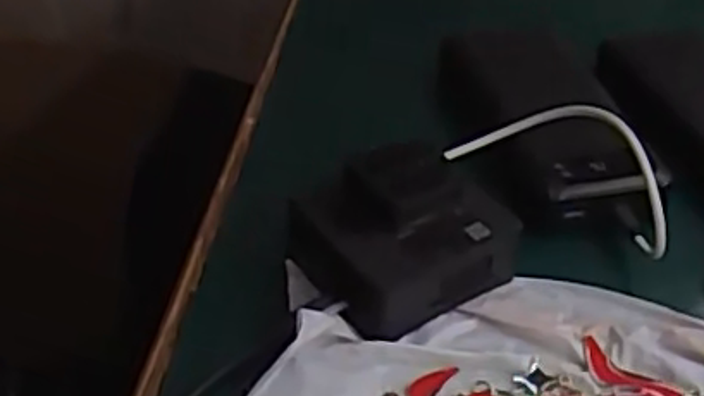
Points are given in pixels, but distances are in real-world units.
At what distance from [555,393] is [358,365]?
0.256 ft

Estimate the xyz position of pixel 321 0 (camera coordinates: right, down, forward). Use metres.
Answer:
(-0.032, -0.209, 1.049)

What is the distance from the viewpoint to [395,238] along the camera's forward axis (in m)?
0.410

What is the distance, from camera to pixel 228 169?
19.22 inches

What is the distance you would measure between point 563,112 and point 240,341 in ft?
0.575

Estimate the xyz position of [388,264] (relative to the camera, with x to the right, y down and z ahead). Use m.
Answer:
(0.015, 0.027, 0.398)

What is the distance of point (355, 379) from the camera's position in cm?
38.9

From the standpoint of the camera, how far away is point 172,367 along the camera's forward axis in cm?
39.4

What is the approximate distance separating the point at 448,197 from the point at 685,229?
122mm

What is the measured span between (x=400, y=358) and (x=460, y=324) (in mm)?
33

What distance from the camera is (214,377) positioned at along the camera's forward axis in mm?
383

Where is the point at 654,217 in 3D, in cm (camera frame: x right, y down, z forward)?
(13.4, 0.9, 42.4)

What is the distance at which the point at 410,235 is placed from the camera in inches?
16.20

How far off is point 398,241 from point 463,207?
0.108ft

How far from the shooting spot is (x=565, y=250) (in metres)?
0.444

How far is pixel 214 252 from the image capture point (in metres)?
0.449

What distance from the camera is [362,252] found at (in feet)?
1.307

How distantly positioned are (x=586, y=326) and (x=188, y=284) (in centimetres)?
16.9
